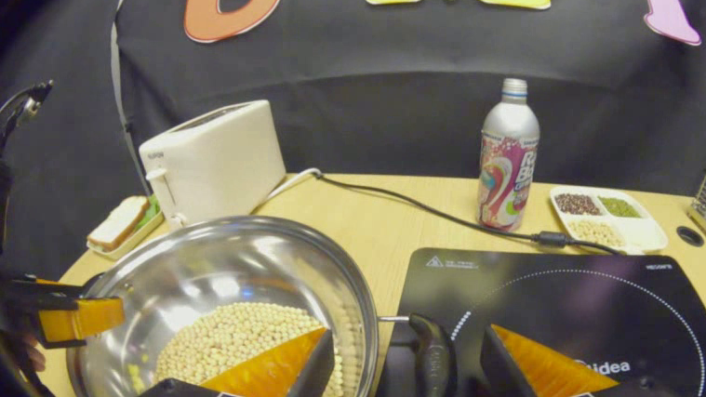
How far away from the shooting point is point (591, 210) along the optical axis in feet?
1.04

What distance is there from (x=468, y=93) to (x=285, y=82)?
14.92 inches

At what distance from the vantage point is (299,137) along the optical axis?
656 mm

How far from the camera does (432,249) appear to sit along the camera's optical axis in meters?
0.25

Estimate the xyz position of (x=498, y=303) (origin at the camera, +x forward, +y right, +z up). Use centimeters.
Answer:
(18.3, 10.2, -8.5)

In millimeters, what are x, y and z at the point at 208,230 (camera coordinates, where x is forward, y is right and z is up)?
(263, -140, -31)

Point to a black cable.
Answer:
(551, 241)

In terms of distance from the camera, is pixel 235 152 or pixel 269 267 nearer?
pixel 269 267

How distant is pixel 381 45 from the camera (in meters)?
0.51

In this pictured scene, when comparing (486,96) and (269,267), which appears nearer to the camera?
(269,267)

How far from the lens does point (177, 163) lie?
319 mm

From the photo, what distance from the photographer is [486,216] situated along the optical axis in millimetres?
337

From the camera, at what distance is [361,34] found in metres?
0.51

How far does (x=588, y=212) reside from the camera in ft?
1.03

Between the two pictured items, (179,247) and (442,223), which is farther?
(442,223)

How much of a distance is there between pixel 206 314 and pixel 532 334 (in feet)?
0.90

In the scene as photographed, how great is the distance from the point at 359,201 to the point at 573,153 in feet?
1.49

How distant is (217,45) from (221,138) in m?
0.41
